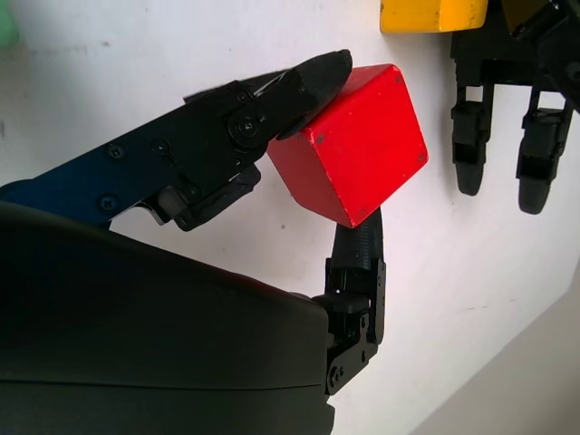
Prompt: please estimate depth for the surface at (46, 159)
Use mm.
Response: 172 mm

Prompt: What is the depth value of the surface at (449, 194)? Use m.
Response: 0.375 m

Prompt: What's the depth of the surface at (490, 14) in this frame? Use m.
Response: 0.238 m

